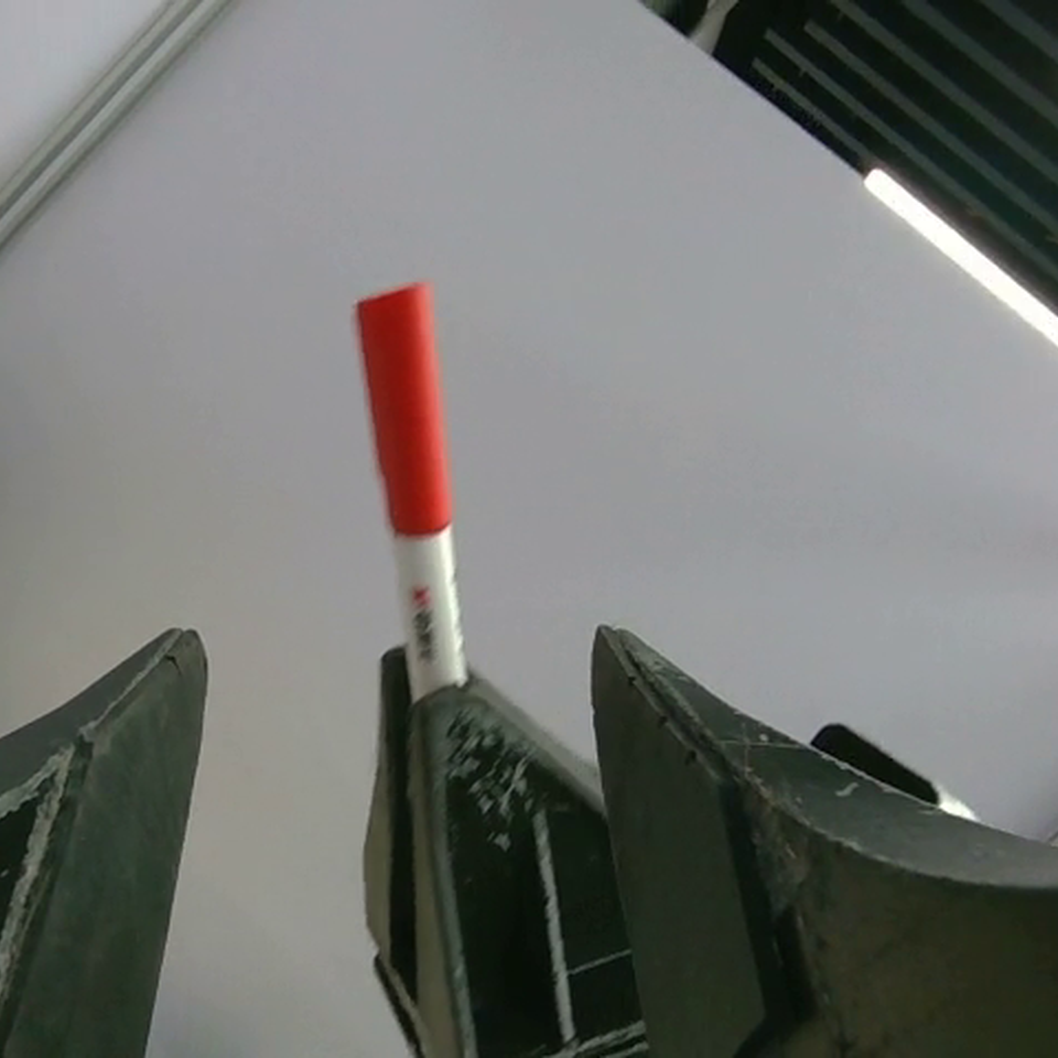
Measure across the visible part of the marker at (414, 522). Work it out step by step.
Actual size ~ 7.1 cm
Endpoints: (392, 291), (431, 691)
Size in pixels = sqrt((431 - 392)**2 + (691 - 291)**2) = 402 px
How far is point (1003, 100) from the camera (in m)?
2.241
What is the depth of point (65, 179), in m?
0.890
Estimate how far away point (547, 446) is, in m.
0.809
